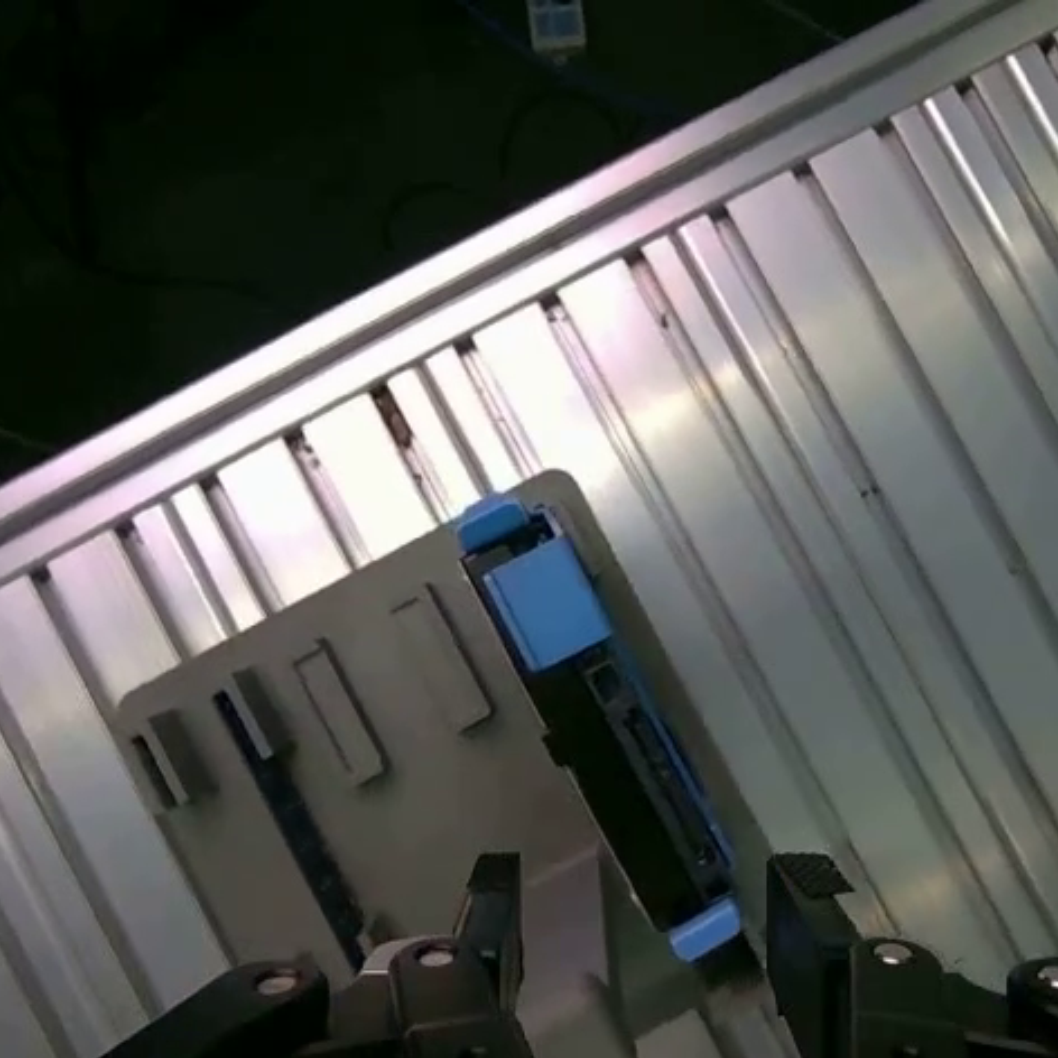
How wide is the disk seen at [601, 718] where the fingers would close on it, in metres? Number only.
0.026
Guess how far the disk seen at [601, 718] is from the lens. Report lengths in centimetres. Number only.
20.9
